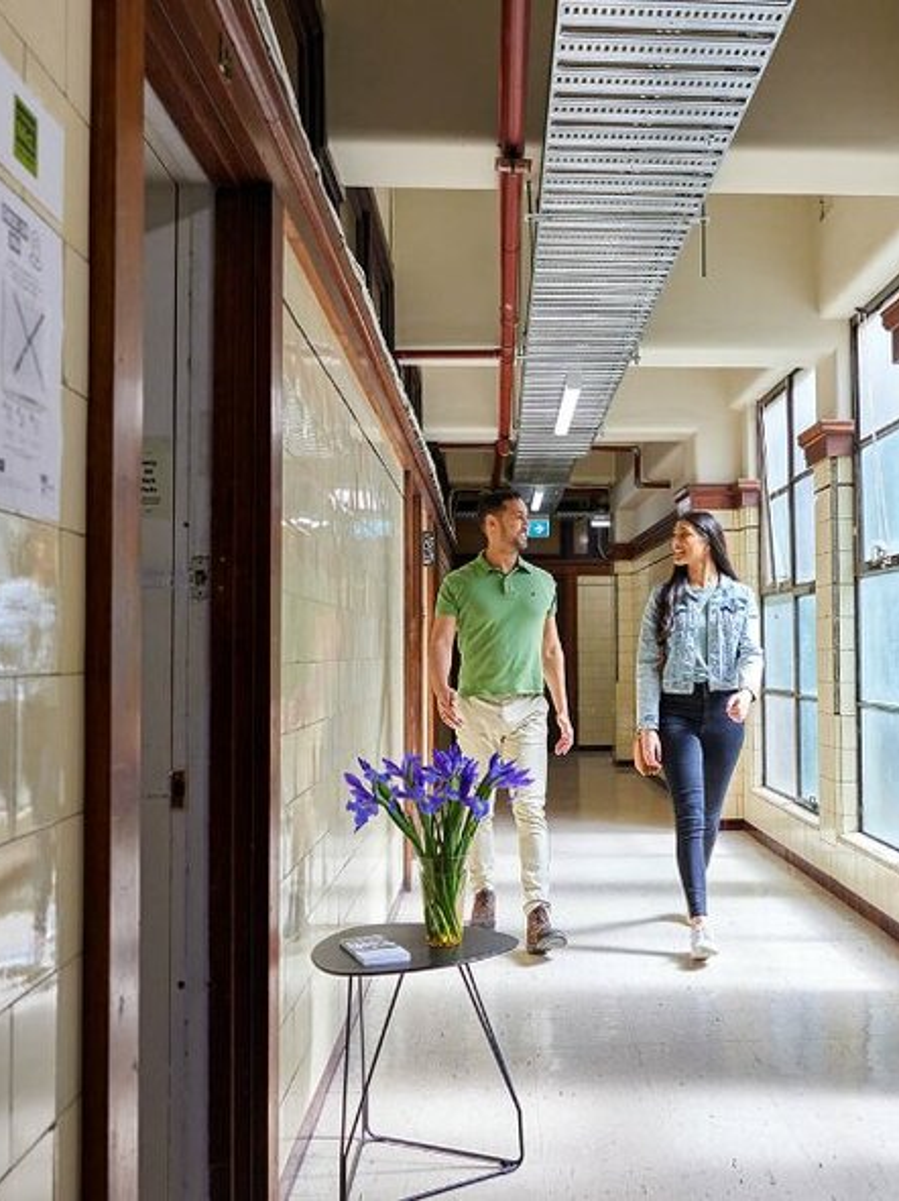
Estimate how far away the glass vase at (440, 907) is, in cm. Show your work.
Edge pixels: (442, 855), (442, 949)
Actual size ≈ 22.0 cm
Size in the image = 949 - 855 = 94 px
Focal length ≈ 1140 px
Depth = focal length × actual size / size in the image = 1140 × 22.0 / 94 = 266.8 cm
